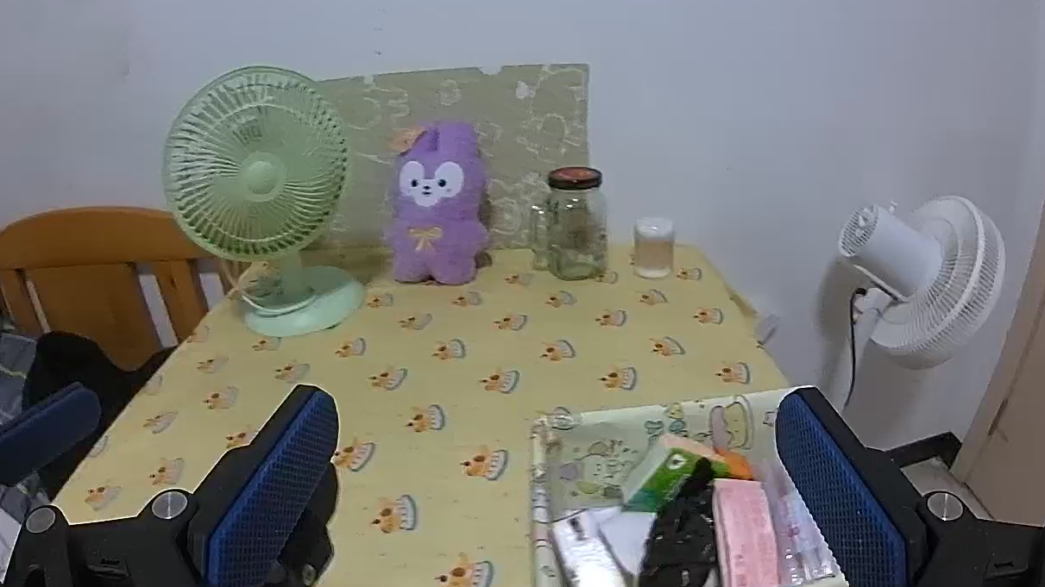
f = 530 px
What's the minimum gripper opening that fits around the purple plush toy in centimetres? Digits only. 12.7
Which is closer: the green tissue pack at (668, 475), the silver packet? silver packet
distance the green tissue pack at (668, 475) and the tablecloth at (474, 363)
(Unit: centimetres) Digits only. 29.3
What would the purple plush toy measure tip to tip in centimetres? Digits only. 22.7
